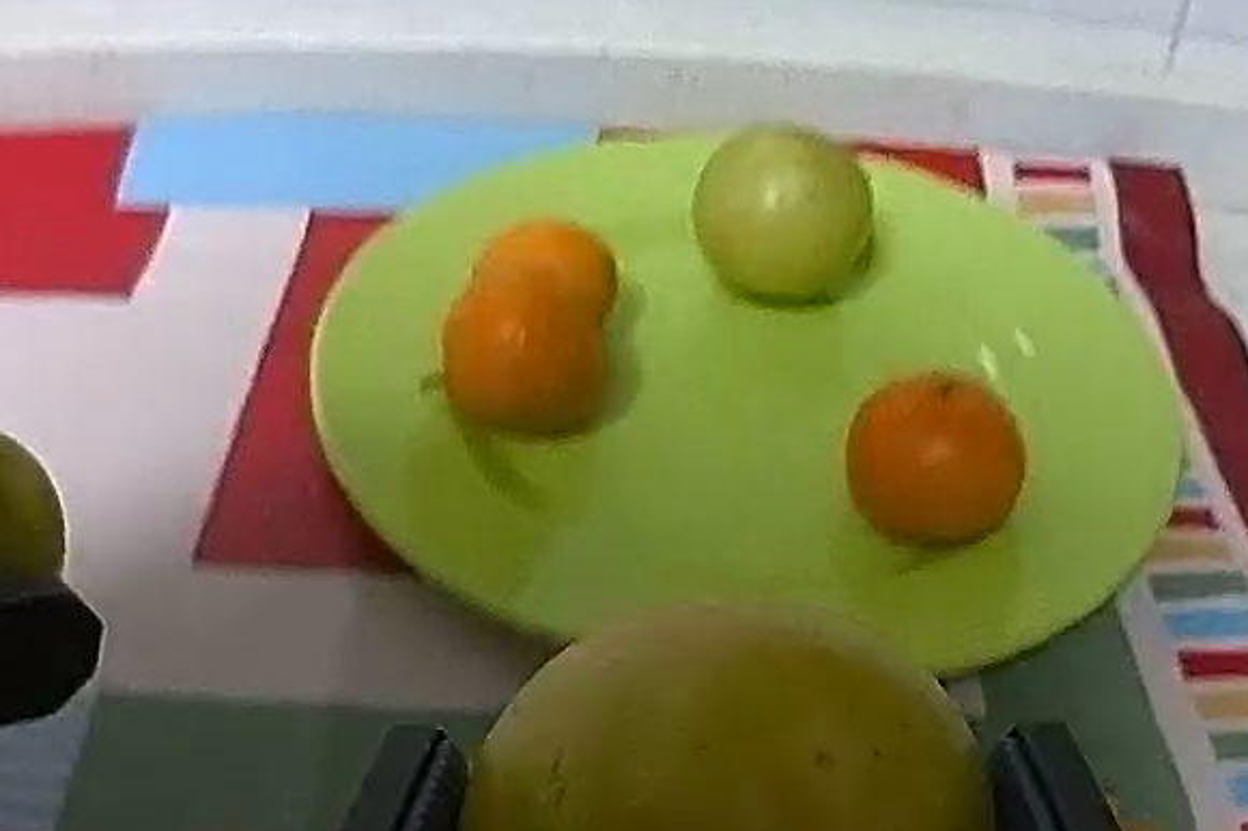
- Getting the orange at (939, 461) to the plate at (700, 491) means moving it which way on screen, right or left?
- left
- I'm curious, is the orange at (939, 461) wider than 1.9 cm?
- yes
